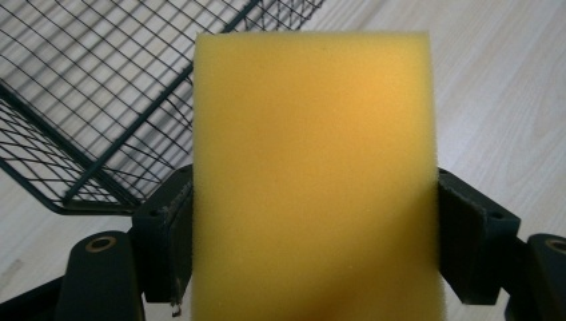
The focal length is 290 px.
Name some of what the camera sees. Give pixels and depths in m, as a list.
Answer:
- yellow block [314,174]: 0.076 m

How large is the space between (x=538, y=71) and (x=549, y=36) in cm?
3.1

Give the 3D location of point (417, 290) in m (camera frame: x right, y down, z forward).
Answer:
(0.036, 0.035, 0.077)

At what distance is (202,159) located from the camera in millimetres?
77

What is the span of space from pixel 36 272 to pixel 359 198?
0.686 ft

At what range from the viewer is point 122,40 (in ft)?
0.677

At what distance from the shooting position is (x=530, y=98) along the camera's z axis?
0.213 meters

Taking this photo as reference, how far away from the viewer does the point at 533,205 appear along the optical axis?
199 mm

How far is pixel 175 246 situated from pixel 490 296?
77mm

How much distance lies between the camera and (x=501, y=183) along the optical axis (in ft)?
0.659

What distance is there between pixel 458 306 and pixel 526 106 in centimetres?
15.2

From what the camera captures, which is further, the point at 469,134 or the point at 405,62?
the point at 469,134

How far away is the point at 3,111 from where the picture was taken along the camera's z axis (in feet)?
0.624

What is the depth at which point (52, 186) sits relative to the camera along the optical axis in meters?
0.188

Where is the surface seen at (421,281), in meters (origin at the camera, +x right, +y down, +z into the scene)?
(0.037, 0.032, 0.077)

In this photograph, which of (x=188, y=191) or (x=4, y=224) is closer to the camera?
(x=188, y=191)

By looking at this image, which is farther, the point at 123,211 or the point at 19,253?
the point at 19,253

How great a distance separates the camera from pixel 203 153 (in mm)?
77
